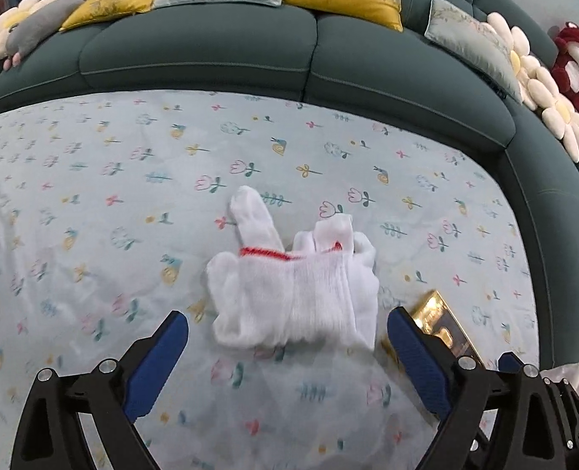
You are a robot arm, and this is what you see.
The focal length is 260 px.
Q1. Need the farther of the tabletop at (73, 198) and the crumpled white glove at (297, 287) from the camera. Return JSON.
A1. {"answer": "tabletop"}

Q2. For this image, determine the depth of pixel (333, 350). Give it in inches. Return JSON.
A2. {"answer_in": 5.9}

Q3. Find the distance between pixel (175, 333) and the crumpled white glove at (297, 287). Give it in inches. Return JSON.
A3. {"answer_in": 2.4}

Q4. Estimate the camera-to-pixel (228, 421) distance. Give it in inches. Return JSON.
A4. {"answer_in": 4.7}

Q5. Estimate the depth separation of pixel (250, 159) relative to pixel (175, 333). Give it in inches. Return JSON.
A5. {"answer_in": 4.3}

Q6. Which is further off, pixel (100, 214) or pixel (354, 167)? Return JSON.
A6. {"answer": "pixel (354, 167)"}

